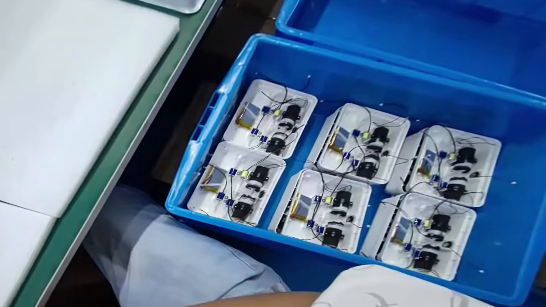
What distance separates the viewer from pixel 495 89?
667 millimetres

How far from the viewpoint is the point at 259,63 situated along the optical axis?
2.210ft

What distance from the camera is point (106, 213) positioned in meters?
0.435

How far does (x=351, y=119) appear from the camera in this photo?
2.327 ft

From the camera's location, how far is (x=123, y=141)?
0.324m

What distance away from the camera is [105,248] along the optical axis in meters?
0.417

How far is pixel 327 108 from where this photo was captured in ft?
2.371

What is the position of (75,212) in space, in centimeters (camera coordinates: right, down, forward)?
(-19.8, 7.2, 27.6)

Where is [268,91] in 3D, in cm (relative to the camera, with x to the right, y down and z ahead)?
(-1.8, -15.1, 69.8)

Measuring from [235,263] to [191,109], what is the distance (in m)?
0.481

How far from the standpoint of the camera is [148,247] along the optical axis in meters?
0.399

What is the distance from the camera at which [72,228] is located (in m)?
0.270

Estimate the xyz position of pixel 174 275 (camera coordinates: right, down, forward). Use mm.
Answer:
(-130, 218, 379)
